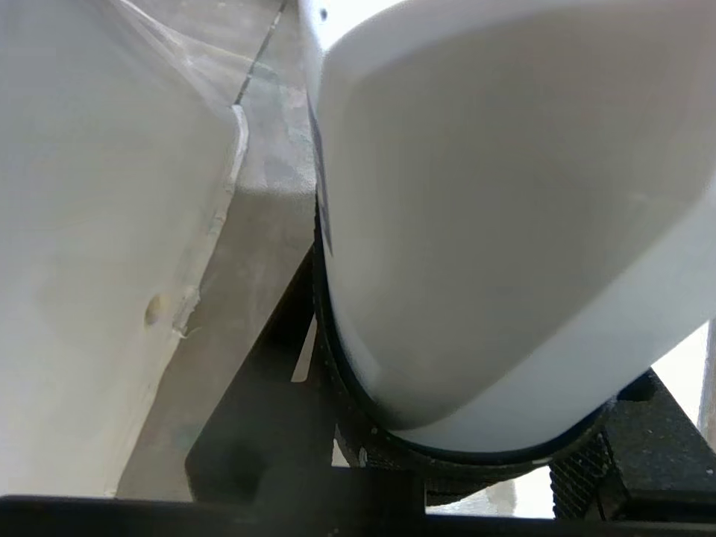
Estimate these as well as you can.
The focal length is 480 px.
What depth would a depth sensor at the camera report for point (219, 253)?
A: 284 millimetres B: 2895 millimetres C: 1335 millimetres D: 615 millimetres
A
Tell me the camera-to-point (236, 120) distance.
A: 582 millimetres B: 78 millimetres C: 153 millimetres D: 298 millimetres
D
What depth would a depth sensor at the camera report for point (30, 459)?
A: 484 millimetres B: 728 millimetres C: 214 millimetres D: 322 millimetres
C
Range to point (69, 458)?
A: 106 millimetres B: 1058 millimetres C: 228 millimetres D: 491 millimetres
C
